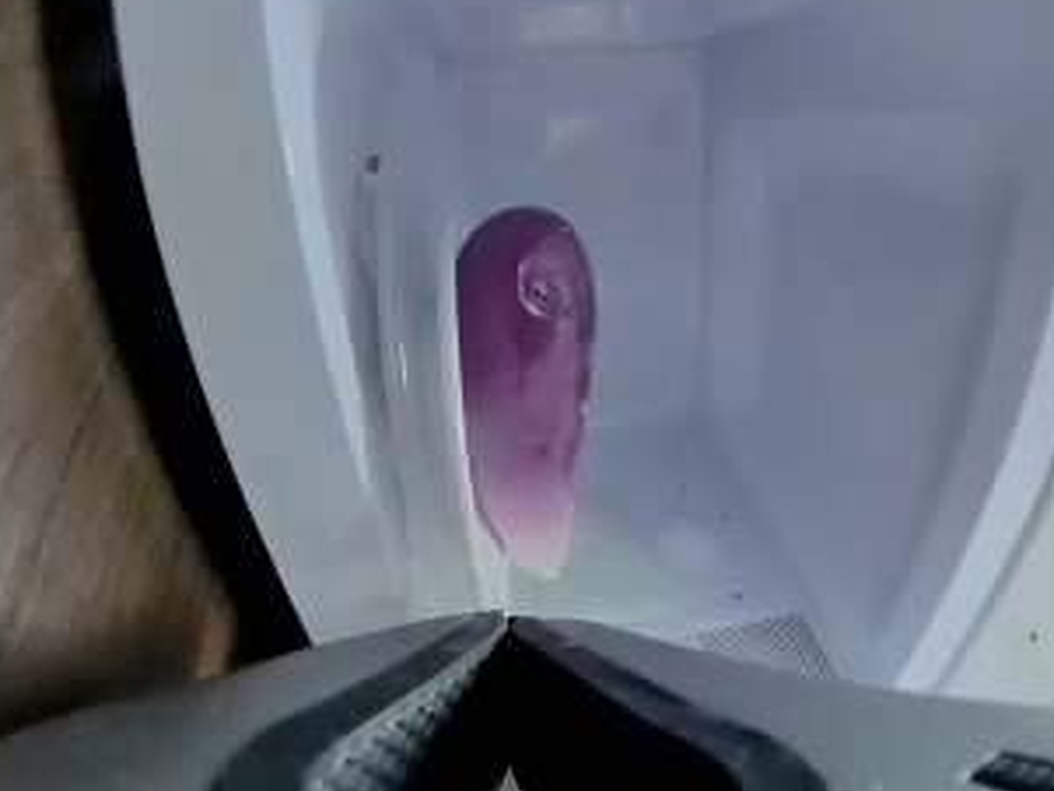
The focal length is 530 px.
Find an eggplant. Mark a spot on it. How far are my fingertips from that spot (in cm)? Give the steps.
Where the fingertips would meet: at (556, 583), depth ≈ 11.0 cm
Eggplant: at (530, 383), depth ≈ 14.7 cm
Ahead = object depth - fingertip depth = 14.7 - 11.0 = 3.7 cm
Right of the fingertips ≈ -0.5 cm
Down from the fingertips ≈ -4.1 cm
Total distance = √(ahead² + right² + down²) = √(3.7² + (-0.5)² + (-4.1)²) = 5.5 cm
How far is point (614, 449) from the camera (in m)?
0.367
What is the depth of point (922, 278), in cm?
15.2
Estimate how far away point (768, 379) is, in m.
0.294
